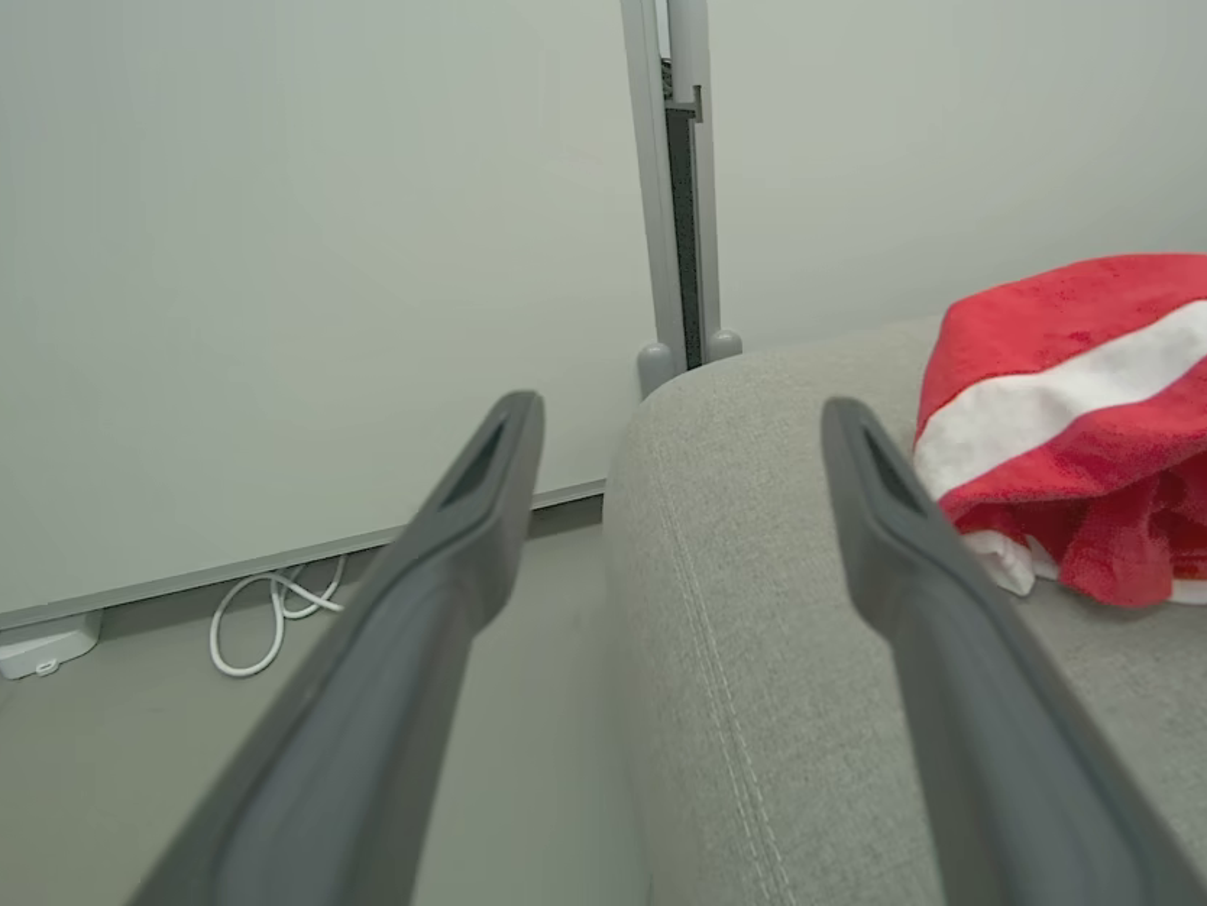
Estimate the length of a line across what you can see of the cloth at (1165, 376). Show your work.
Physical span ≈ 13.3 cm
Edge pixels: (1165, 255), (1165, 599)
Span in the image = 599 - 255 = 344 px
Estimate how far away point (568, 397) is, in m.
0.761
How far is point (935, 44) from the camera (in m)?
0.682
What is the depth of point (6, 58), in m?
0.504
